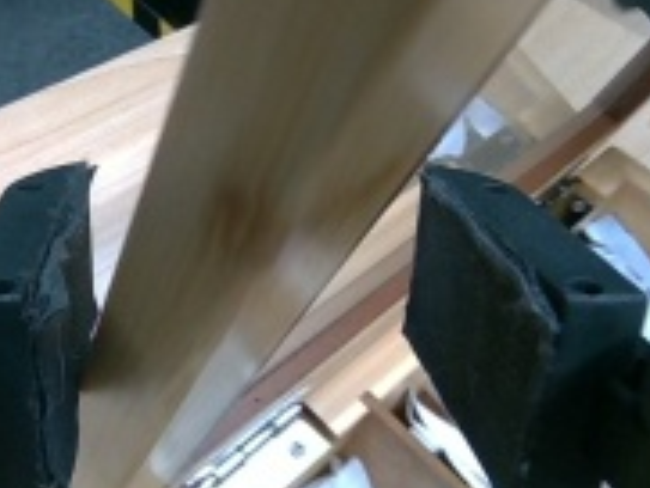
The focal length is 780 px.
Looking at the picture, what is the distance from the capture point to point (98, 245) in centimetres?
28.7

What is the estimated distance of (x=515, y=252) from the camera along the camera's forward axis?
0.288 ft

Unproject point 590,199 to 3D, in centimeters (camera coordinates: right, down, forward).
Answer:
(8.3, -1.4, 26.7)

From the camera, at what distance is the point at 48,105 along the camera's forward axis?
1.071 feet

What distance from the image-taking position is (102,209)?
29.8 centimetres

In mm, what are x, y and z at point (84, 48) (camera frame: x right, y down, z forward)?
(-443, -361, 1378)

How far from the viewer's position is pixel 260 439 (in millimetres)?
174

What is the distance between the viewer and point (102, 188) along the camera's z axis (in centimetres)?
30.6

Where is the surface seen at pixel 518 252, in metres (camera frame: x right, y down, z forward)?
(0.020, 0.001, 0.088)

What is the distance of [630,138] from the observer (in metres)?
0.428

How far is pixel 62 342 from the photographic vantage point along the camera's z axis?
87 millimetres

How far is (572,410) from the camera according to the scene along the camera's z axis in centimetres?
8.3
